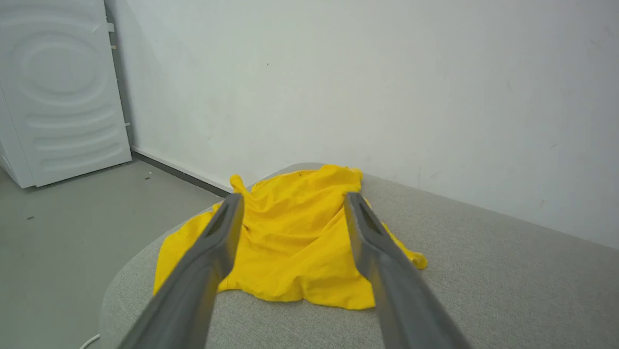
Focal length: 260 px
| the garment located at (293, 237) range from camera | 32 cm |
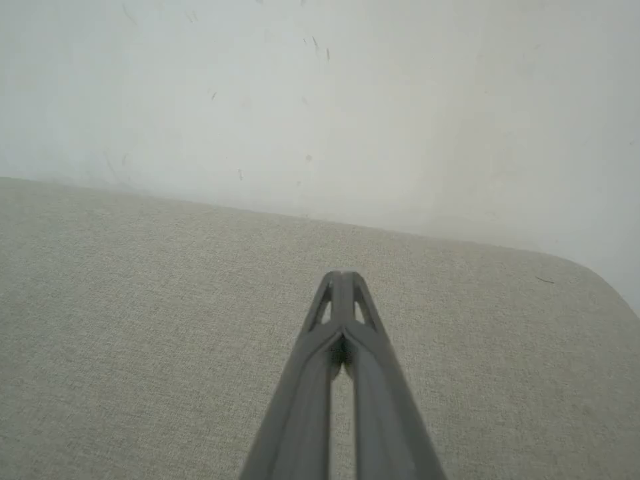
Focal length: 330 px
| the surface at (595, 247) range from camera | 50 cm |
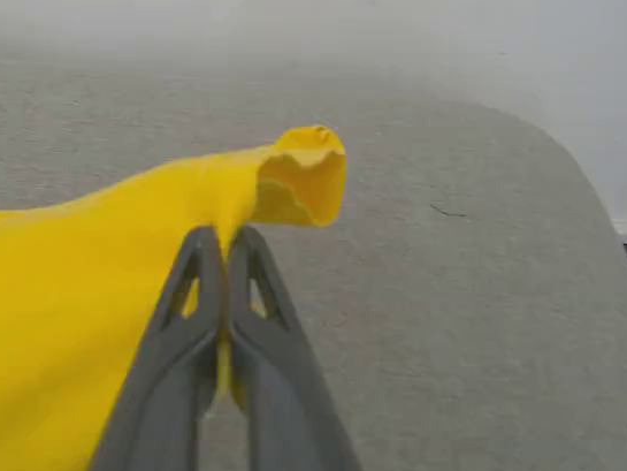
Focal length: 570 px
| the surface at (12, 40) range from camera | 41 cm |
